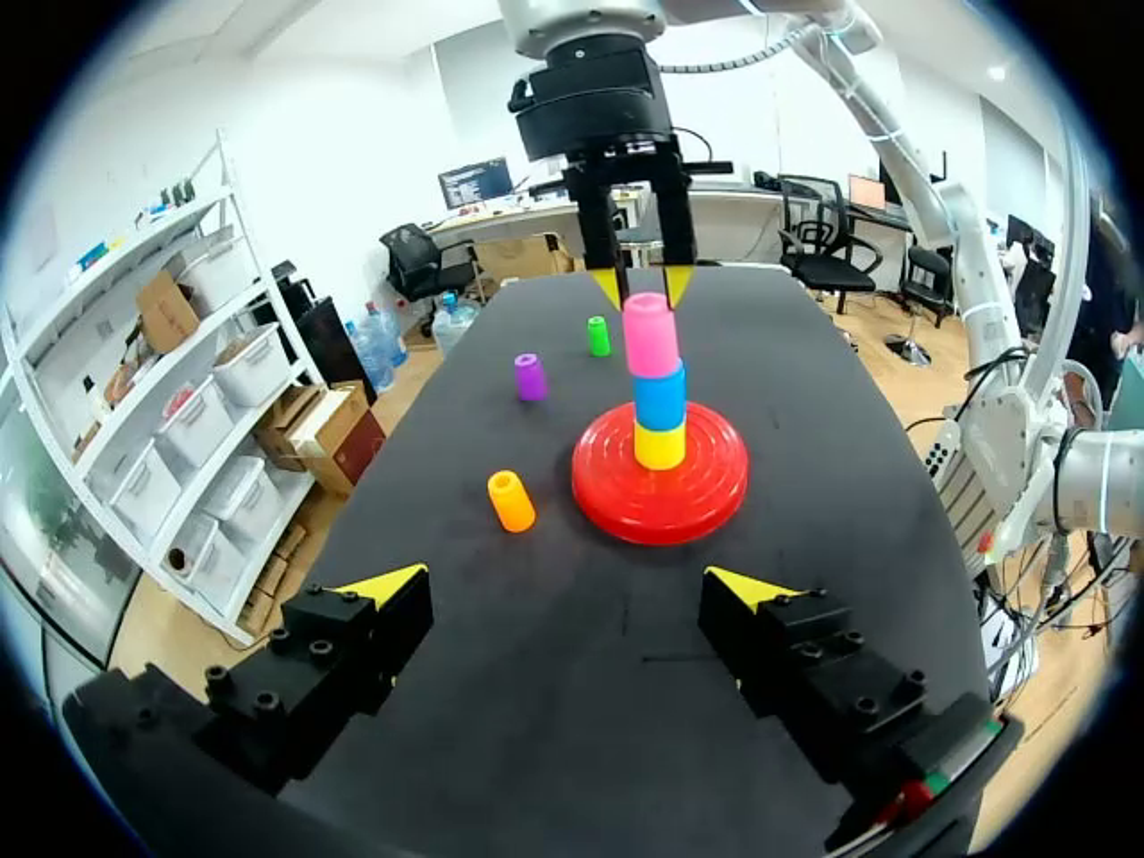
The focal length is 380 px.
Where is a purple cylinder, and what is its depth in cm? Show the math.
Pixel: (529, 374)
Endpoints: (527, 352), (534, 400)
Apparent span = sqrt((534 - 527)^2 + (400 - 352)^2) = 49 px
Actual span: about 6.6 cm
Distance = focal length * actual span / apparent span = 380 * 6.6 / 49 = 51.2 cm
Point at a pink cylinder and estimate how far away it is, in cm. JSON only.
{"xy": [649, 320], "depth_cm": 25.4}
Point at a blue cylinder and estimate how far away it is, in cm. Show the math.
Pixel: (662, 397)
Endpoints: (634, 398), (684, 396)
Apparent span = sqrt((684 - 634)^2 + (398 - 396)^2) = 50 px
Actual span: about 4.1 cm
Distance = focal length * actual span / apparent span = 380 * 4.1 / 50 = 31.2 cm
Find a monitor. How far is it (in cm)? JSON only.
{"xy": [487, 179], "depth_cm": 236.3}
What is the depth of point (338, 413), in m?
1.312
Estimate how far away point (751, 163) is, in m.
2.092
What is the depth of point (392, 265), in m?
2.294
